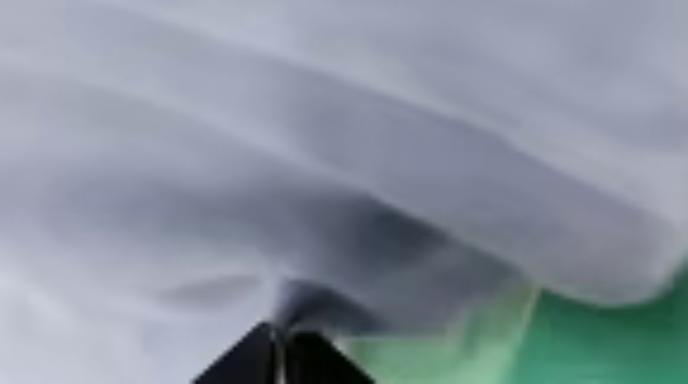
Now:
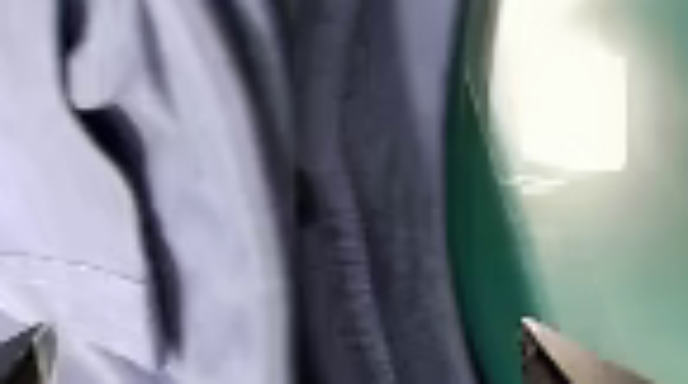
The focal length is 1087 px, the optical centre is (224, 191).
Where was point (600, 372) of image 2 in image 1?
on the gripper
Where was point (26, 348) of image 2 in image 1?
on the gripper
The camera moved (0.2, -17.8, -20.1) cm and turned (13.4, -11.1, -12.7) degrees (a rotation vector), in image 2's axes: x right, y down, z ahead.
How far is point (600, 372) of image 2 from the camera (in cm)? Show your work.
Same point in image 1: it moves with the camera, so can't triangulate
Estimated depth ≈ 14.2 cm
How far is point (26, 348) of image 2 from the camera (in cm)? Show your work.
Same point in image 1: it moves with the camera, so can't triangulate
Estimated depth ≈ 15.8 cm
